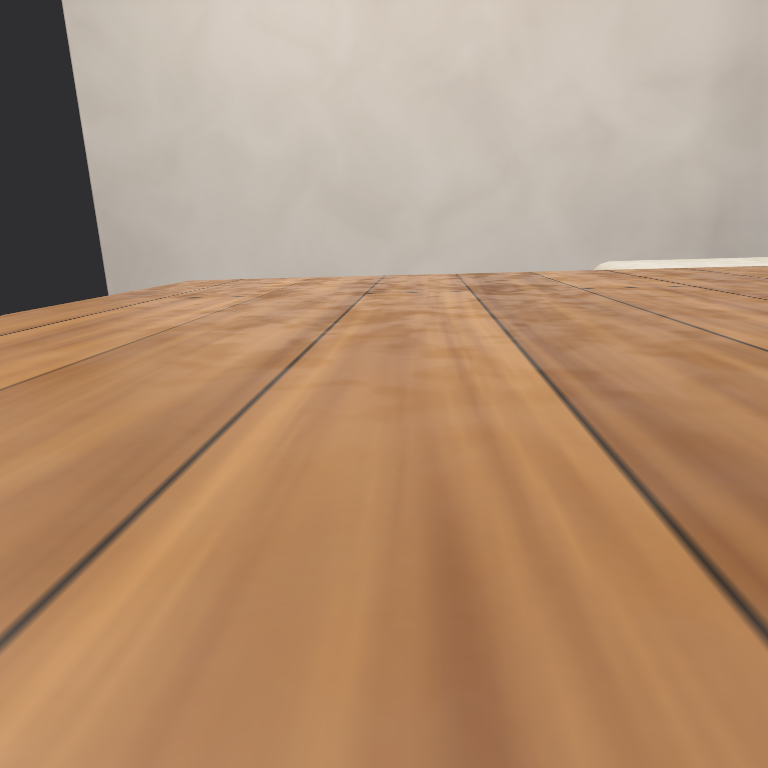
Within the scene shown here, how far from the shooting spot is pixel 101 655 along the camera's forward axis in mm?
70

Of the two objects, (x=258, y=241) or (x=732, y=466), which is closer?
(x=732, y=466)

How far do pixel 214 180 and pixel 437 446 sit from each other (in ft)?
7.00

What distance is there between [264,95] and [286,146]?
183 mm

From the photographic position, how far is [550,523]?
9.8 centimetres

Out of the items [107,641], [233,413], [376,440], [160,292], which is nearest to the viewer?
[107,641]

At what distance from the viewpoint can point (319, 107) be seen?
1930mm

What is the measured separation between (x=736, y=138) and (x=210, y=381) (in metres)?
2.25

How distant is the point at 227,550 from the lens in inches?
3.64

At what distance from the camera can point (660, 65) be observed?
182.1cm

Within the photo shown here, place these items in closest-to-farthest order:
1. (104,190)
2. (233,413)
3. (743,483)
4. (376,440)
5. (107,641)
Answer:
1. (107,641)
2. (743,483)
3. (376,440)
4. (233,413)
5. (104,190)

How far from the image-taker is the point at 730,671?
6.4 cm

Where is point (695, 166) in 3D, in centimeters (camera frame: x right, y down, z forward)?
(108.1, -75.5, 189.2)

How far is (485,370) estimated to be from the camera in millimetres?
210

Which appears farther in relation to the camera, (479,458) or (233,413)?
(233,413)

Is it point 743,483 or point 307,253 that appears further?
point 307,253

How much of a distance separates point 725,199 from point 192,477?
227.9 cm

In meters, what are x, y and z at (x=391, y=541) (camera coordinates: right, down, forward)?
(0.001, 0.027, 0.094)

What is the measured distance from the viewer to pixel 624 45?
1814 mm

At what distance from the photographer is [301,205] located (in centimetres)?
202.1

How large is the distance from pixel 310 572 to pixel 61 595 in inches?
1.46

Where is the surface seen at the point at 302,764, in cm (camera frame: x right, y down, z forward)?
(-0.8, 3.8, 5.4)

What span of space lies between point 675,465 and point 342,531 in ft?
0.25
